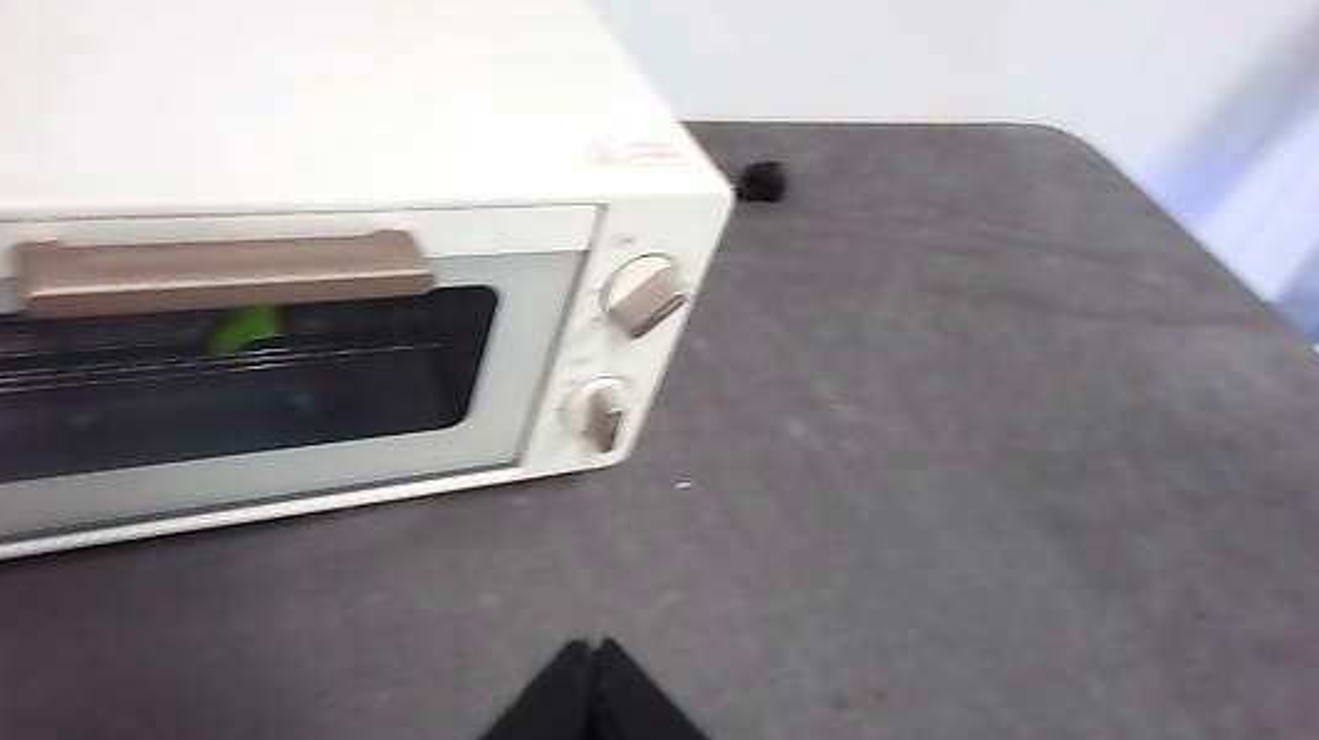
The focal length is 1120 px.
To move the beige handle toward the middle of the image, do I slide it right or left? Right.
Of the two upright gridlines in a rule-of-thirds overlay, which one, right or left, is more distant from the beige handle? Right.
